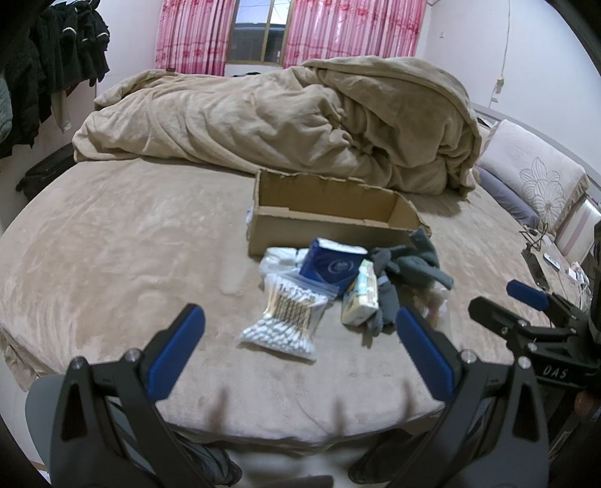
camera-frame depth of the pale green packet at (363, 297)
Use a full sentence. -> Looking through the camera, the pale green packet at (363, 297) is about 22.1 cm away.
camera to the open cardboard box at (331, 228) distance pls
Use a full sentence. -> Along the camera's viewing axis, the open cardboard box at (331, 228) is 26.4 cm out.
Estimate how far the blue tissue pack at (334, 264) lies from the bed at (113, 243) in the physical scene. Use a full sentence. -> The blue tissue pack at (334, 264) lies at a distance from the bed at (113, 243) of about 30.3 cm.
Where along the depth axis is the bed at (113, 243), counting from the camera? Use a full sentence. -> The range from the camera to the bed at (113, 243) is 25.2 cm.
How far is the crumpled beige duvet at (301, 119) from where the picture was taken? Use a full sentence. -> The crumpled beige duvet at (301, 119) appears at a camera distance of 41.5 cm.
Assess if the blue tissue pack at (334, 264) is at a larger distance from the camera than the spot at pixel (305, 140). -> no
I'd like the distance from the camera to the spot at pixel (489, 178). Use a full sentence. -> Seen from the camera, the spot at pixel (489, 178) lies at a depth of 92.9 cm.
